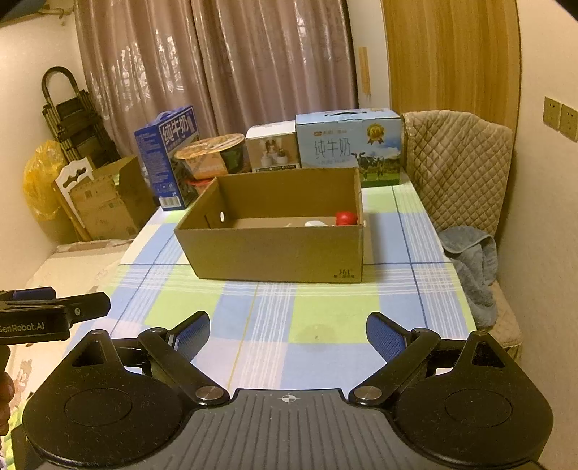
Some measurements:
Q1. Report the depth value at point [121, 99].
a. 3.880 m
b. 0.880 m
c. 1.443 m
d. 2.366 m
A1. c. 1.443 m

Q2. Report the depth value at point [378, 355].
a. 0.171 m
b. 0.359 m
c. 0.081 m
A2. b. 0.359 m

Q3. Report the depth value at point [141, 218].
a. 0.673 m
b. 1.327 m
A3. b. 1.327 m

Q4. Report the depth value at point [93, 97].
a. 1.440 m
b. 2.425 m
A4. a. 1.440 m

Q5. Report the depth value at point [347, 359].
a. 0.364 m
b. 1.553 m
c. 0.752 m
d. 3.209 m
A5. a. 0.364 m

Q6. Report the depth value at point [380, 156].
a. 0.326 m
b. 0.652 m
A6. b. 0.652 m

